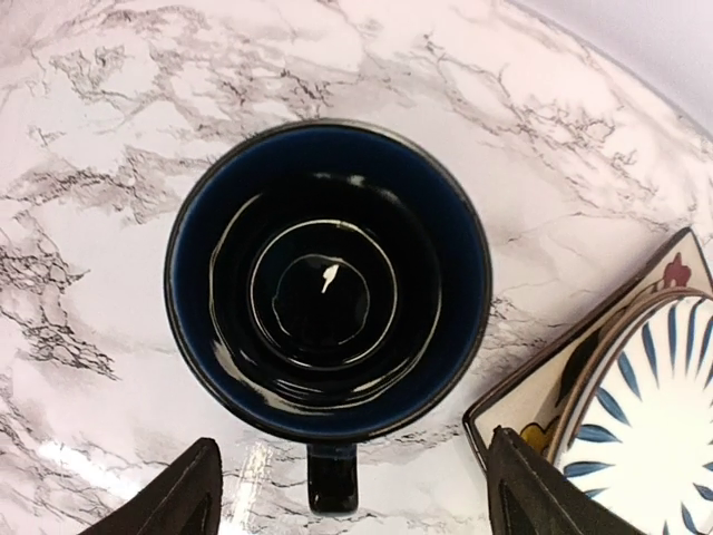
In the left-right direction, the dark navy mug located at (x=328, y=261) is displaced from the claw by 0.9 centimeters to the left.
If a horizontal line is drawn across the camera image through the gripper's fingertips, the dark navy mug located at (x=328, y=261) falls above it.
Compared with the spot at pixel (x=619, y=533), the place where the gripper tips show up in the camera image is higher.
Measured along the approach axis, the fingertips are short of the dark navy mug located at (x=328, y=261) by 9.7 centimeters.
